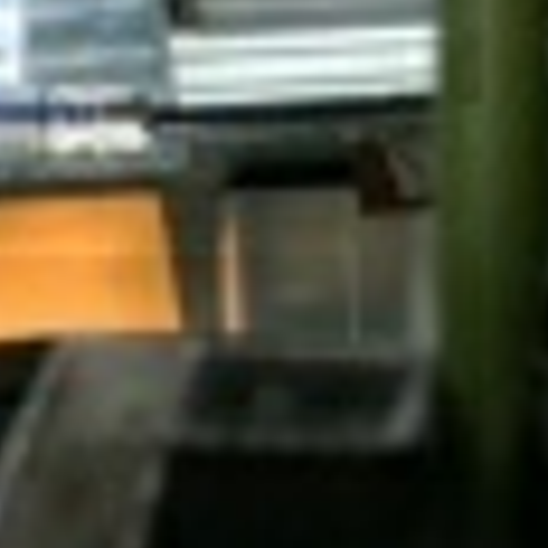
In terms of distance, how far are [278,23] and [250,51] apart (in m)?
0.016

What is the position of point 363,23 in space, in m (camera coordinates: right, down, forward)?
(0.037, -0.103, 0.583)

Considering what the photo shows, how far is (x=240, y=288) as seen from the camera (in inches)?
87.54

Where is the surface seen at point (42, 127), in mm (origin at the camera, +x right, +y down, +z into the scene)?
(-74, -47, 472)

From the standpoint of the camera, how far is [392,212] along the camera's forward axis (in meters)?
1.691

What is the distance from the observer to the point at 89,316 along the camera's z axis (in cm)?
228.8

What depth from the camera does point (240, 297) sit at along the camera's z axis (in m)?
2.226

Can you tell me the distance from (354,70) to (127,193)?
1.704 m

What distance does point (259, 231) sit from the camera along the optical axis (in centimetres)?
220.6

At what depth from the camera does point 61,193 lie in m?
2.296

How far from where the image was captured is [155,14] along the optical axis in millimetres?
505

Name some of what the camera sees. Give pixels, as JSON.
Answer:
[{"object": "green flower stem", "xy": [496, 127]}]

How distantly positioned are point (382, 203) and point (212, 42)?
1119 mm

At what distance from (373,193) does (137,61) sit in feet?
3.890

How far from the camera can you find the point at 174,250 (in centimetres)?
229.5
